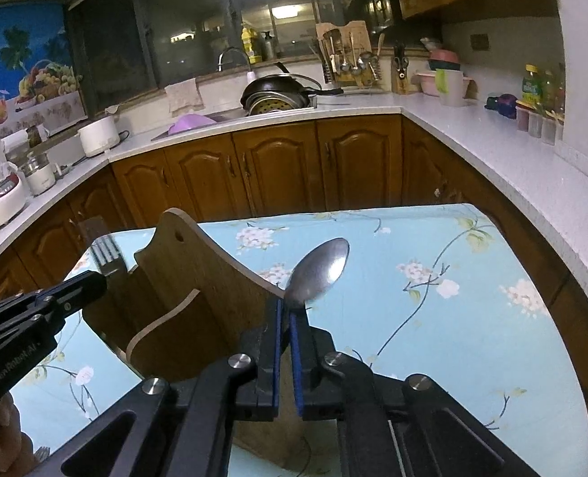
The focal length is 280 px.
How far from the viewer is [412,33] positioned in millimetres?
1248

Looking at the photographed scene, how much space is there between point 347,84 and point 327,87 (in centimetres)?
10.4

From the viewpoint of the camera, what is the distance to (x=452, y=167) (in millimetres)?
616

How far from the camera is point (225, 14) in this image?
4.183 feet

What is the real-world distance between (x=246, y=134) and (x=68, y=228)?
89.6 centimetres

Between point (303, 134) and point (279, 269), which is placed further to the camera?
point (303, 134)

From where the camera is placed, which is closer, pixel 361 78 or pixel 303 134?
pixel 303 134

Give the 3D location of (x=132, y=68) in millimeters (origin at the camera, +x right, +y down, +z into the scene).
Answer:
(-1147, -1239, 1474)

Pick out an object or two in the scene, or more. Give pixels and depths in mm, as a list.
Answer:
- spoon (320, 267): 117 mm

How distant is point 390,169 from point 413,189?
0.169m

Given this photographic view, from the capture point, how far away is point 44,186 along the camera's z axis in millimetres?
940

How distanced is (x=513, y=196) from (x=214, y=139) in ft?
3.566

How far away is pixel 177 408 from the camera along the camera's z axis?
0.201 feet

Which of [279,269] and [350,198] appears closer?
[279,269]

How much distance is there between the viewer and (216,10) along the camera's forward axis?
4.164ft

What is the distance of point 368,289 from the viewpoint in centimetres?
31.1

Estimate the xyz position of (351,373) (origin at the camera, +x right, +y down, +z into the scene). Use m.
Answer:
(0.017, 0.039, 0.073)

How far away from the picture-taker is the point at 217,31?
1355 millimetres
